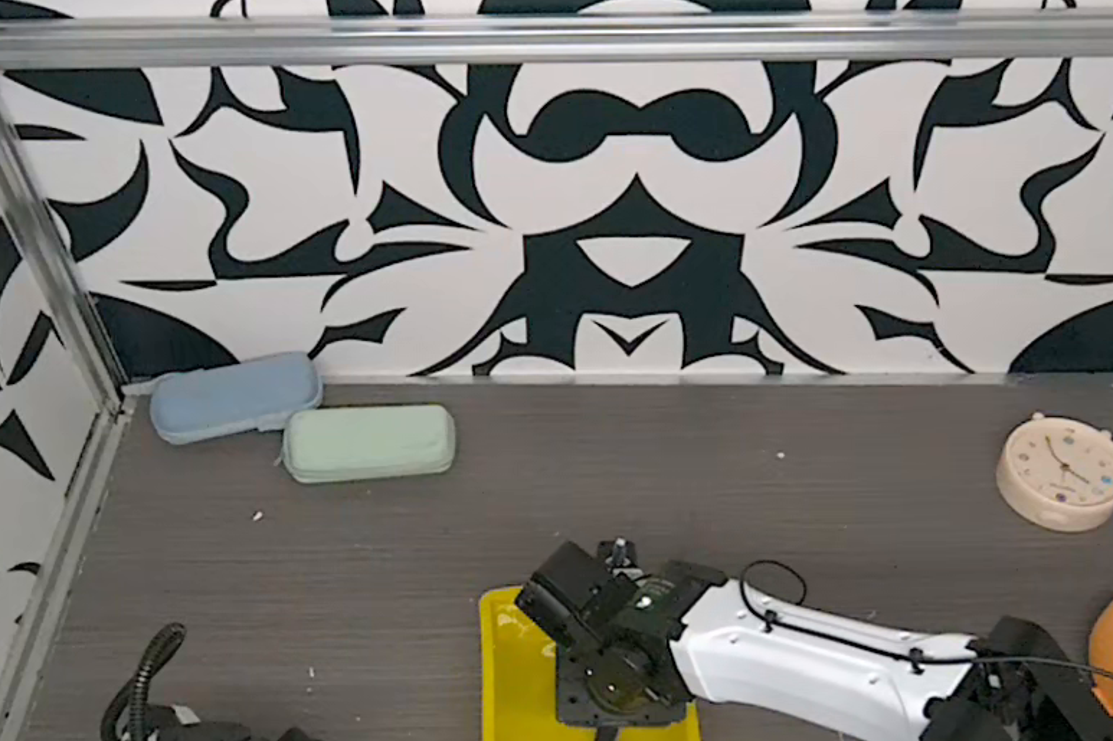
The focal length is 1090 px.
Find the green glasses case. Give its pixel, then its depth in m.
(383, 438), 1.145 m
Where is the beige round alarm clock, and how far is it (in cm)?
(1060, 474), 112.2 cm
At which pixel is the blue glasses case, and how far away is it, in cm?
(185, 407), 118.1 cm
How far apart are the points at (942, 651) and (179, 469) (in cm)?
88.2
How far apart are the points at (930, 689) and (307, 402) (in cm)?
81.4
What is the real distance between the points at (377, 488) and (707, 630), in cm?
57.3
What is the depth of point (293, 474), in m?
1.13
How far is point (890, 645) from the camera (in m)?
0.58
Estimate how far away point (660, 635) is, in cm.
66.1
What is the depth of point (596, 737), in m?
0.94
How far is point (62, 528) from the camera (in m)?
1.18
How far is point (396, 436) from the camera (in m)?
1.14
